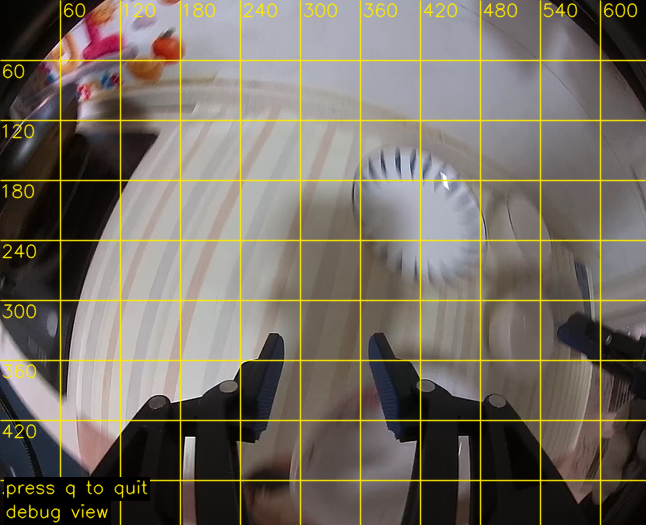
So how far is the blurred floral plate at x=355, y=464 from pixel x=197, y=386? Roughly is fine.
18 cm.

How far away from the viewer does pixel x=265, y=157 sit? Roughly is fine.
27 cm.

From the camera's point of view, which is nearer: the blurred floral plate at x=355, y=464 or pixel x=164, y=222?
The blurred floral plate at x=355, y=464.

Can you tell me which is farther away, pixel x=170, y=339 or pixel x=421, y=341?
Pixel x=421, y=341.

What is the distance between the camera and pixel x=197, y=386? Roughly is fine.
20 cm.

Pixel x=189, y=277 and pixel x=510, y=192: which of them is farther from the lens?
Pixel x=510, y=192.

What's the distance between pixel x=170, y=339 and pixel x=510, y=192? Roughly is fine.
52 cm.

